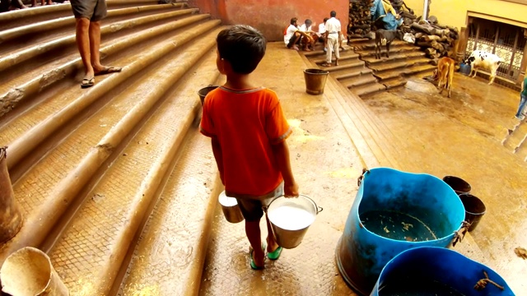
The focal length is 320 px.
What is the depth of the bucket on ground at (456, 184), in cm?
427.3
